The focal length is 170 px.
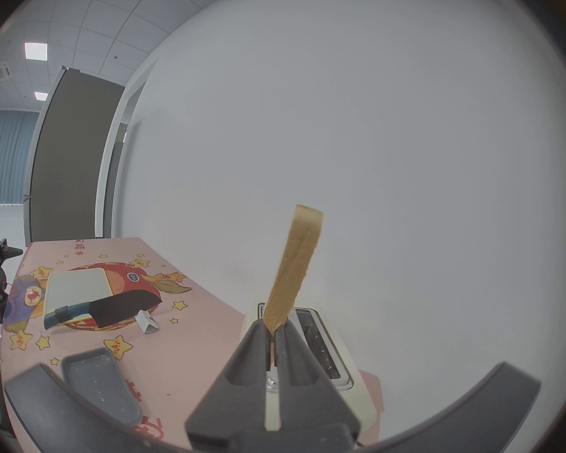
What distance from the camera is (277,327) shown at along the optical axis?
0.073 metres

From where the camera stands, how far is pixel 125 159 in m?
0.957

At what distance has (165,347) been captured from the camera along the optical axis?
0.774 ft

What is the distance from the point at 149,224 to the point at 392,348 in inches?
40.44

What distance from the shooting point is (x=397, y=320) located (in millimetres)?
265

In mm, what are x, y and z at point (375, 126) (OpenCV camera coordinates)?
(195, -210, 295)

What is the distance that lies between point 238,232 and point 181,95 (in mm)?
783

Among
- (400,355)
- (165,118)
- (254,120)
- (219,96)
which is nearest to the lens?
(400,355)

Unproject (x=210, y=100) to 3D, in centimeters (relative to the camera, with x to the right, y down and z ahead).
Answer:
(-26.1, -47.5, 50.4)

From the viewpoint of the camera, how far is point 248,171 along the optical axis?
1.399 feet

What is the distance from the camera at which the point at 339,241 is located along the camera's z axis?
32.6 cm

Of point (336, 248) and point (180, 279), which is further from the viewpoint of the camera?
point (180, 279)

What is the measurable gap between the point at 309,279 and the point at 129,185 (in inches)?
49.78

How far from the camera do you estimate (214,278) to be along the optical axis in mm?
473

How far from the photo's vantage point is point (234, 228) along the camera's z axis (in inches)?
17.38

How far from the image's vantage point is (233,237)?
1.450 feet

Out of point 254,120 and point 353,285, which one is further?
point 254,120

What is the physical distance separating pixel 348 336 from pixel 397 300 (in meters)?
0.129

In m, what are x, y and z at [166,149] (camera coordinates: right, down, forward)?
(-0.530, -0.364, 0.629)

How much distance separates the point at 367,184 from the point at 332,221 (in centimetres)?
10.0

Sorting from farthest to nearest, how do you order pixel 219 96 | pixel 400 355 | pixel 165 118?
pixel 165 118, pixel 219 96, pixel 400 355

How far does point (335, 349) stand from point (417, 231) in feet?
0.820

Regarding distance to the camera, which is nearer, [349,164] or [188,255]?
[349,164]
